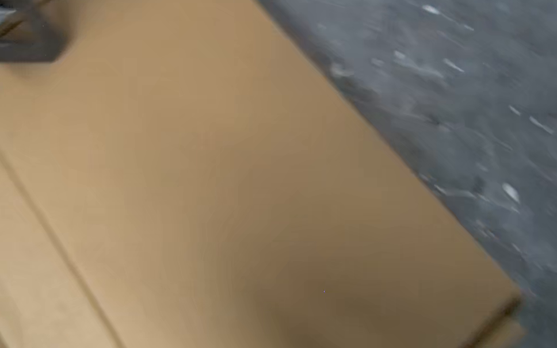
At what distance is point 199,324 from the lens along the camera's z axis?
180 mm

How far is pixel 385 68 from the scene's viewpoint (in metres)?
0.28

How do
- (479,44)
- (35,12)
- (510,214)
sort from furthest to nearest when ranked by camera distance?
(479,44), (510,214), (35,12)

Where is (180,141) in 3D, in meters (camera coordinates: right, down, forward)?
(-0.053, -0.016, 0.199)

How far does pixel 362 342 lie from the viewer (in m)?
0.19

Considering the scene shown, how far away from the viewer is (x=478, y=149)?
0.915 feet

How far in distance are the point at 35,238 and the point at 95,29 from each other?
115mm

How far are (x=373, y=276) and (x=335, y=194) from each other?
0.04m

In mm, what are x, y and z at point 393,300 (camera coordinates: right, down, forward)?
(50, 55, 194)

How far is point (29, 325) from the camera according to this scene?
0.557ft

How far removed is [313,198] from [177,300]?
0.08 metres

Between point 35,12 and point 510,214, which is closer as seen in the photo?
point 35,12

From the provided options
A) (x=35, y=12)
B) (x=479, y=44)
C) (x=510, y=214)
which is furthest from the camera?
(x=479, y=44)

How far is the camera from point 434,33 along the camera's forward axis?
29.3 centimetres

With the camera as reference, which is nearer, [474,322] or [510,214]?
[474,322]

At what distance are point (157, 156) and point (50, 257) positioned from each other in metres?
0.07

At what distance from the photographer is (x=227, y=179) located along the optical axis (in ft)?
0.65

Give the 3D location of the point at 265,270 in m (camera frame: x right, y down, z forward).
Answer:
(-0.008, 0.044, 0.190)

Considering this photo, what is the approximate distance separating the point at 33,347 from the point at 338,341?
147 mm

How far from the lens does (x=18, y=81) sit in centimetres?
19.3

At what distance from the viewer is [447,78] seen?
0.941ft

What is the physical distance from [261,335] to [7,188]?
14.9cm

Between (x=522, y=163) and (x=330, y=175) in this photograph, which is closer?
(x=330, y=175)
